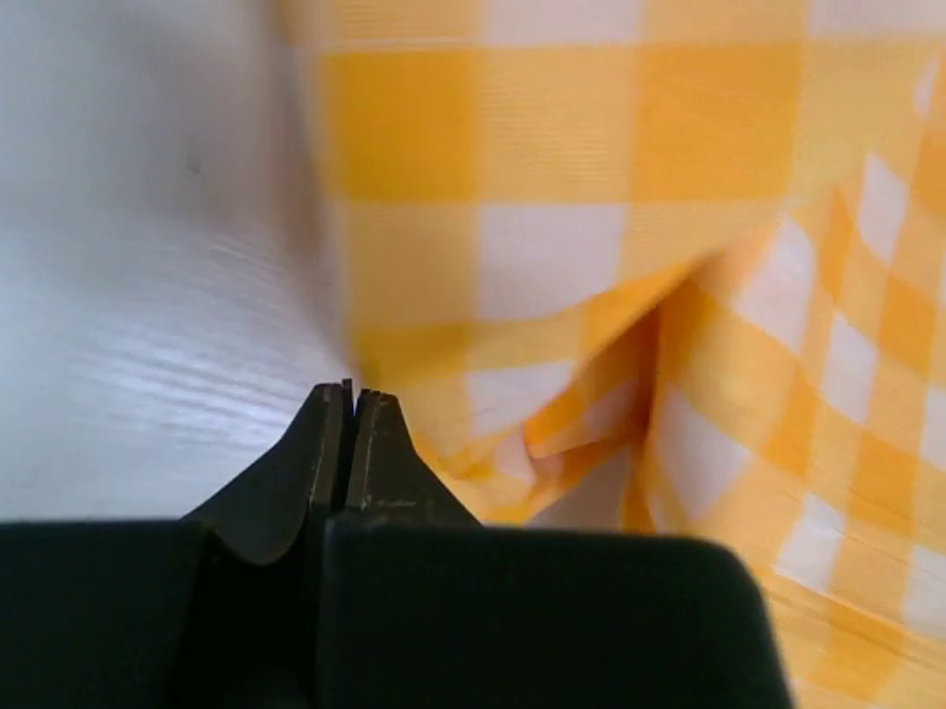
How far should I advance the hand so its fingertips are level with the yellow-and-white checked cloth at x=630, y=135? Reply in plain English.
Only counting the approach direction, the yellow-and-white checked cloth is forward of the fingertip plane by 0.037 m.
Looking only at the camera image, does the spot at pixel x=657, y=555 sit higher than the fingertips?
No.
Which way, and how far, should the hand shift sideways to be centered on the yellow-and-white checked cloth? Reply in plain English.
In the left-right direction, the yellow-and-white checked cloth is displaced from the claw by 0.056 m right.
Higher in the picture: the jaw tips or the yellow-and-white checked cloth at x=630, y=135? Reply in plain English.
The yellow-and-white checked cloth at x=630, y=135 is higher in the picture.
